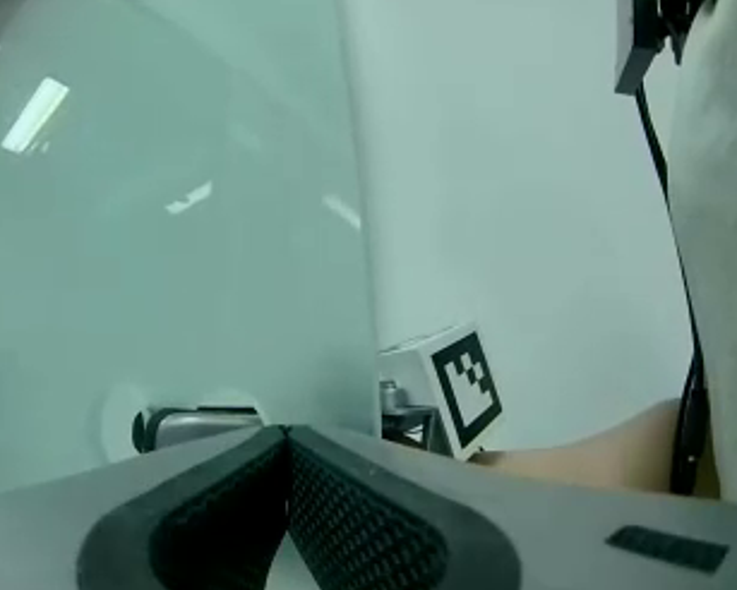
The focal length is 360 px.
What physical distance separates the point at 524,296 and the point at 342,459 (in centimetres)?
49.8

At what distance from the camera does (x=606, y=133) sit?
0.540 meters

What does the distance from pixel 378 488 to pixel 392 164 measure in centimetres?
54.7

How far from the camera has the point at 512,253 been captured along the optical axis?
0.537 metres

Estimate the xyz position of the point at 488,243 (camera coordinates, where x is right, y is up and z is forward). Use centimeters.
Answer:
(18.0, 7.4, 54.2)

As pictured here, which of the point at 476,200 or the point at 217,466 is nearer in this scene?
the point at 217,466

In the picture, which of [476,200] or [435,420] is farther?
[476,200]

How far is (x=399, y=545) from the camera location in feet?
0.234

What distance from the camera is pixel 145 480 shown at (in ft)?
0.231

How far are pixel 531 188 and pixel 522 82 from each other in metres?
0.197

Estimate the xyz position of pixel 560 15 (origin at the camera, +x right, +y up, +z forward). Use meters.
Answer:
(0.400, 0.516, 0.568)

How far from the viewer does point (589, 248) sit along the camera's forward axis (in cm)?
52.9

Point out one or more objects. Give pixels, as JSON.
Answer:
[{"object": "pane", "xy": [140, 267]}]

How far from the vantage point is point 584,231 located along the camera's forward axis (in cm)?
53.1

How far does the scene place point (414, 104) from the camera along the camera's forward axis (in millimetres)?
574

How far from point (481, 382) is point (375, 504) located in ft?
0.512

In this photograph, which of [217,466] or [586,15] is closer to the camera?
[217,466]

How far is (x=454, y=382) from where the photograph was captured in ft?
0.665
